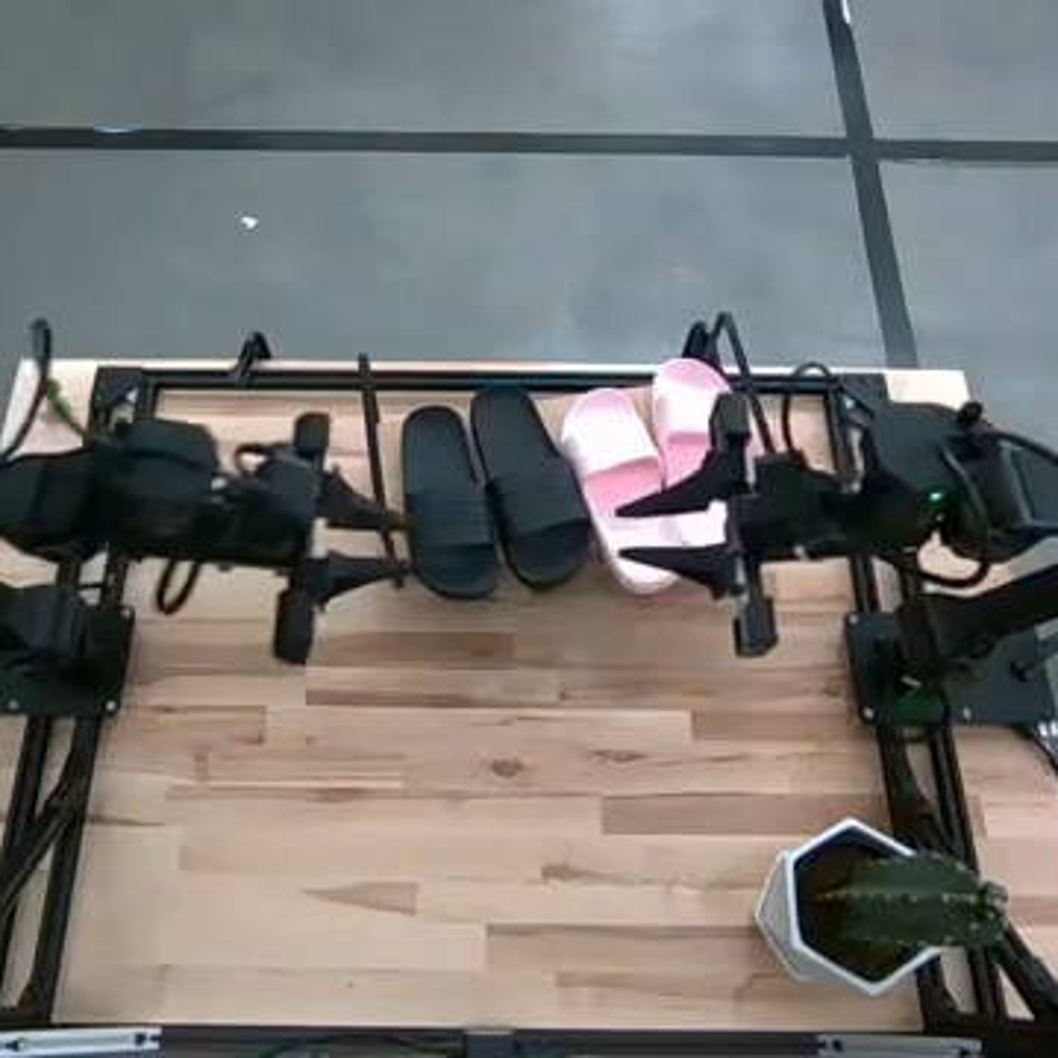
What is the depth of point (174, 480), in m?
0.585
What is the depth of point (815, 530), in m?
0.572
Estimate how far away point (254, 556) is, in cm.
67.1
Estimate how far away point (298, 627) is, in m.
0.635
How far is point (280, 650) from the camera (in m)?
0.651
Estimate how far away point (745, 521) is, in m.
0.636
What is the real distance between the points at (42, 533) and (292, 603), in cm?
17.6
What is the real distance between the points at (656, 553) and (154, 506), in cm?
33.3
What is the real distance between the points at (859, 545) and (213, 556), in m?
0.447
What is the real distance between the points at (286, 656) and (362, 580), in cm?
8.2
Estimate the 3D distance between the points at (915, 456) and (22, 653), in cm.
79.1
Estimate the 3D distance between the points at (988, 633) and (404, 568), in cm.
55.9
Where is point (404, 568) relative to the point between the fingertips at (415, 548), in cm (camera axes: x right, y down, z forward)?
-0.8, 1.5, -1.7
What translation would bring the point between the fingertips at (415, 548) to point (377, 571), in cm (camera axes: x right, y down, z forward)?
-2.7, 1.7, -2.6
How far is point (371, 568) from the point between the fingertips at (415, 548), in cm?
4.4
